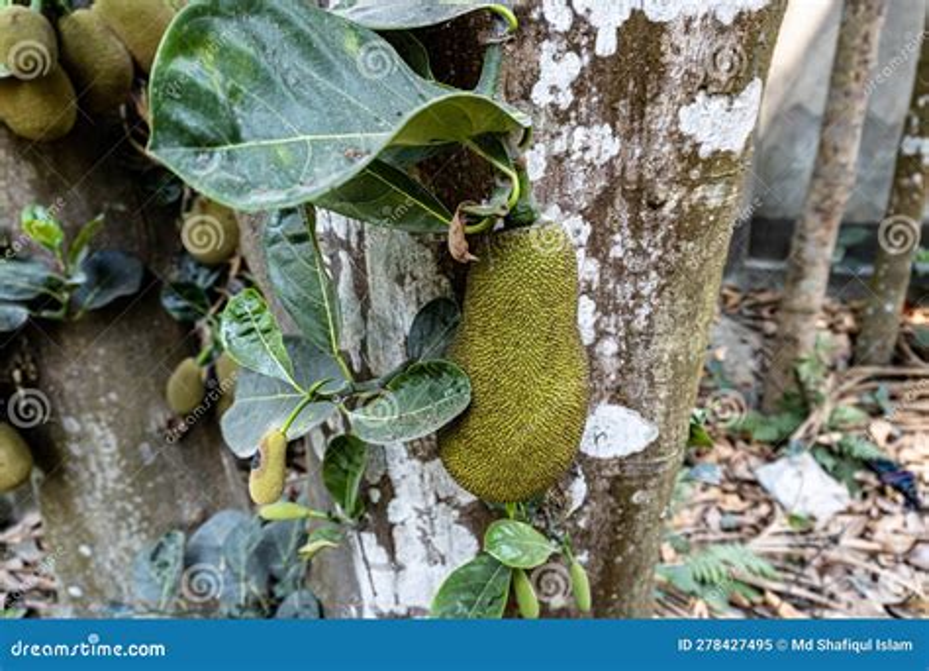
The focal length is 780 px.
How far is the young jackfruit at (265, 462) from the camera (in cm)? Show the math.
Endpoints: (272, 429), (264, 505)
Real size ≈ 5.1 cm
Apparent size = √((272 - 264)² + (505 - 429)²) = 76 px
Distance = focal length · real size / apparent size = 780 · 5.1 / 76 = 52.3 cm
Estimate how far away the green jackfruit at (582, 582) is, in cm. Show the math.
Endpoints: (576, 559), (586, 614)
Real size ≈ 4.8 cm
Apparent size = √((586 - 576)² + (614 - 559)²) = 56 px
Distance = focal length · real size / apparent size = 780 · 4.8 / 56 = 66.9 cm
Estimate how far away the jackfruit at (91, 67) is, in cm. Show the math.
Endpoints: (68, 12), (118, 108)
Real size ≈ 13.9 cm
Apparent size = √((118 - 68)² + (108 - 12)²) = 108 px
Distance = focal length · real size / apparent size = 780 · 13.9 / 108 = 100.4 cm
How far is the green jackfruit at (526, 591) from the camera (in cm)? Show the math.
Endpoints: (519, 569), (531, 619)
Real size ≈ 4.4 cm
Apparent size = √((531 - 519)² + (619 - 569)²) = 51 px
Distance = focal length · real size / apparent size = 780 · 4.4 / 51 = 67.3 cm
